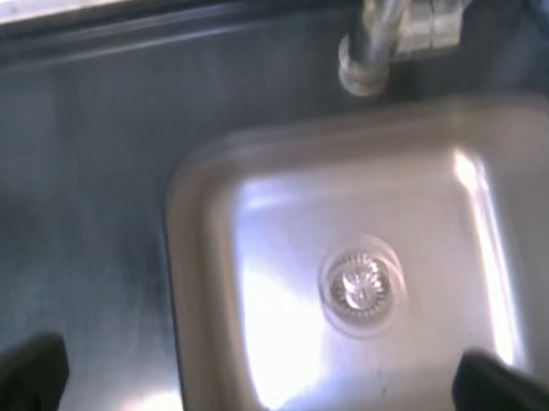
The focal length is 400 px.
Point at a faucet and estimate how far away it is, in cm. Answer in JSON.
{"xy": [406, 29], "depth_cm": 34.2}
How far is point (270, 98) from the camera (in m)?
0.405
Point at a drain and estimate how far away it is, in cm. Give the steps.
Position in the image: (361, 282)
Opposite edges: (354, 241), (371, 334)
Size in the image = sqrt((371 - 354)^2 + (334 - 241)^2) = 95 px
Actual size: about 9.4 cm
Depth = focal length * actual size / size in the image = 400 * 9.4 / 95 = 39.6 cm
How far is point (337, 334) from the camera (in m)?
0.395
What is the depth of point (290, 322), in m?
0.400
